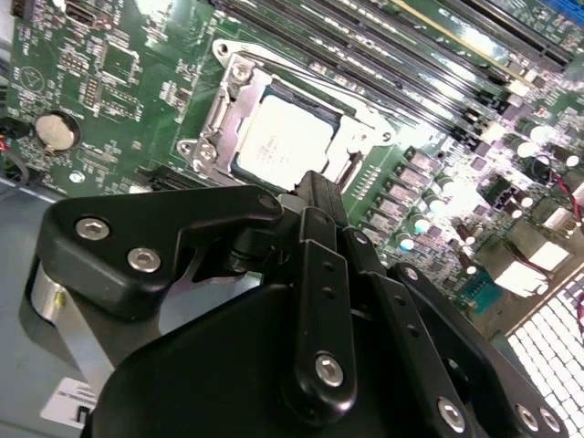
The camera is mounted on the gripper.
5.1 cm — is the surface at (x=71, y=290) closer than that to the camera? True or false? false
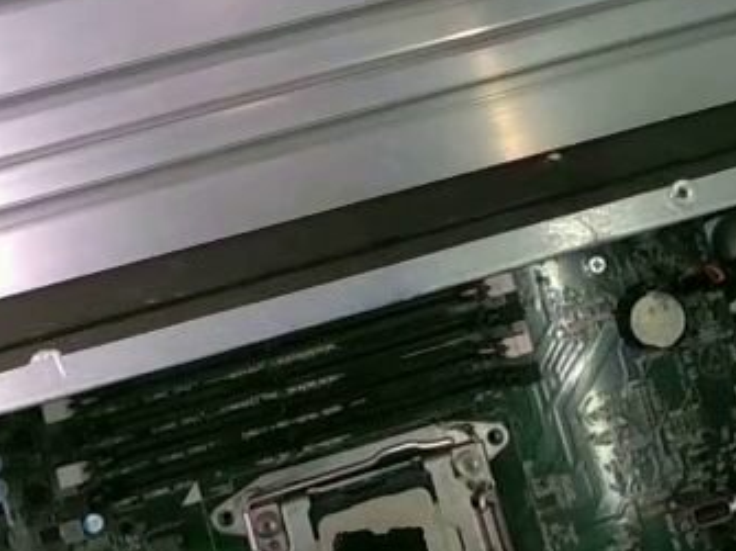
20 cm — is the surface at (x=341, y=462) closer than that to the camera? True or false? false
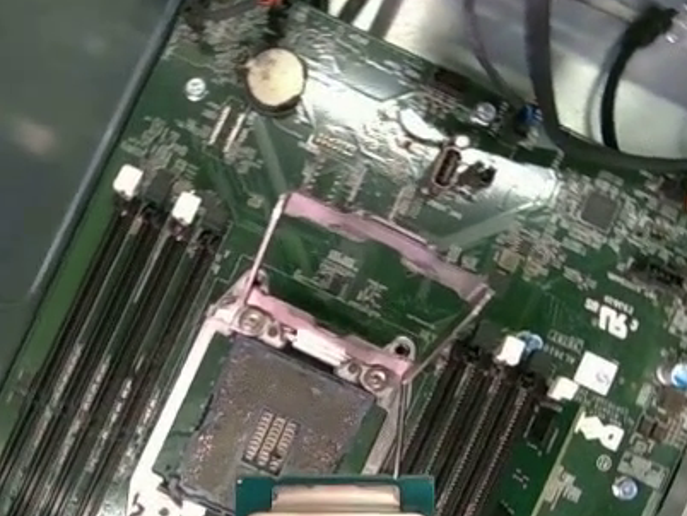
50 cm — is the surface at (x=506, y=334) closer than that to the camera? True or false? true
